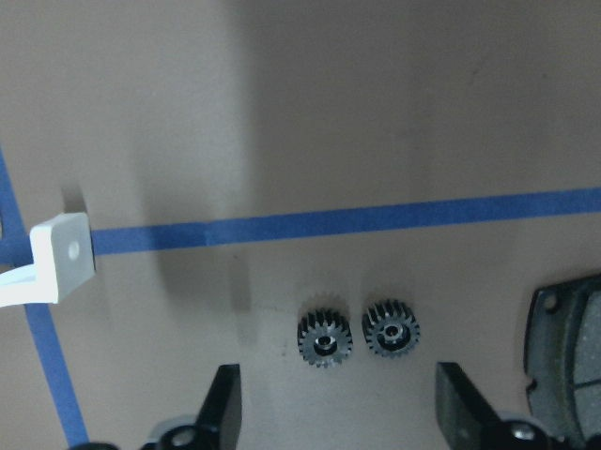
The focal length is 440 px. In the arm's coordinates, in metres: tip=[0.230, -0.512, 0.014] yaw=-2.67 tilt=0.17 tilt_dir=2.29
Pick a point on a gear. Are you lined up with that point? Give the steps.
Gear: pixel (324, 333)
Going straight down, the gripper lands at: (332, 360)
Gap right in the picture ≈ -0.003 m
Gap up in the picture ≈ 0.013 m
Picture right, in the arm's axes = (cos(yaw), sin(yaw)) = (cos(-2.67), sin(-2.67)) = (-0.891, -0.454)
Picture up, in the arm's axes = (-sin(yaw), cos(yaw)) = (0.454, -0.891)
Move = gap right × picture right + gap up × picture up = -0.003 × (-0.891, -0.454) + 0.013 × (0.454, -0.891) = (0.009, -0.010) m
Target = tip + move = (0.230, -0.512) + (0.009, -0.010) = (0.239, -0.522) m
Distance to move = √(0.009² + (-0.010)²) = 0.013 m
Lined up (within 0.02 m)? 0.013 < 0.02, so yes
